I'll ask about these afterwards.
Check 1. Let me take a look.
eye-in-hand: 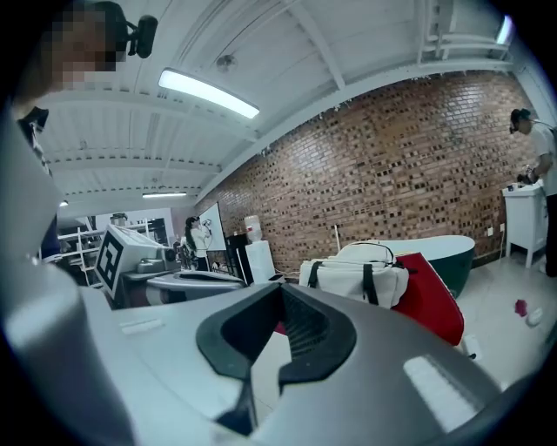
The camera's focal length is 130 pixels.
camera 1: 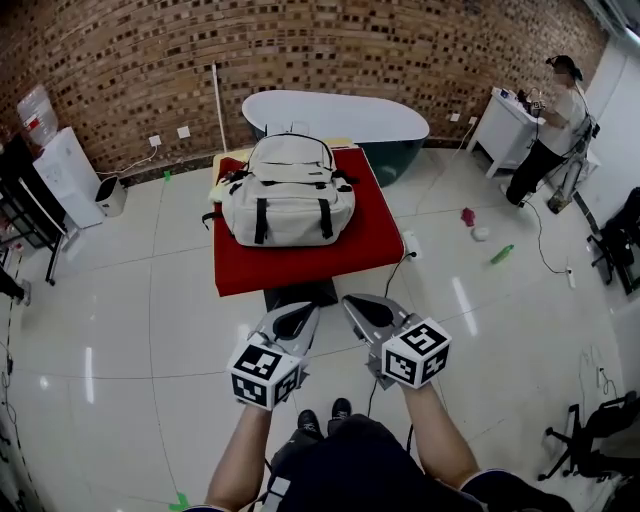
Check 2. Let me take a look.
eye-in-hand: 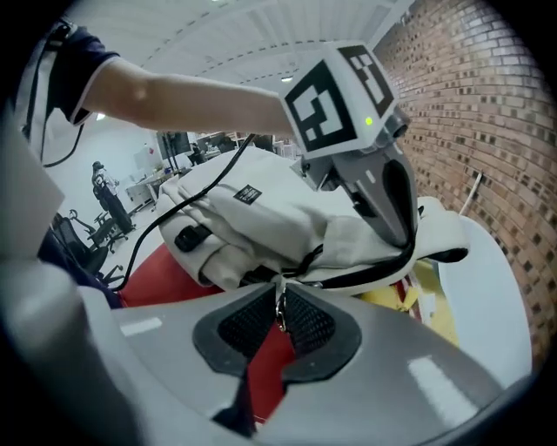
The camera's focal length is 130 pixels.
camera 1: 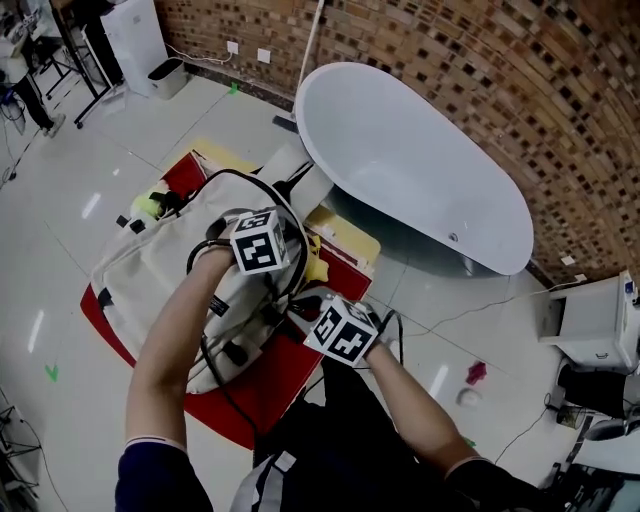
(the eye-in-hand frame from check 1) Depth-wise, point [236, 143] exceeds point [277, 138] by 0.43 meters.
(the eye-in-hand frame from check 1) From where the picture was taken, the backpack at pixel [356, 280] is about 0.31 meters away.
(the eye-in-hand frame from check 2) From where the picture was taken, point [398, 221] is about 0.11 meters away.
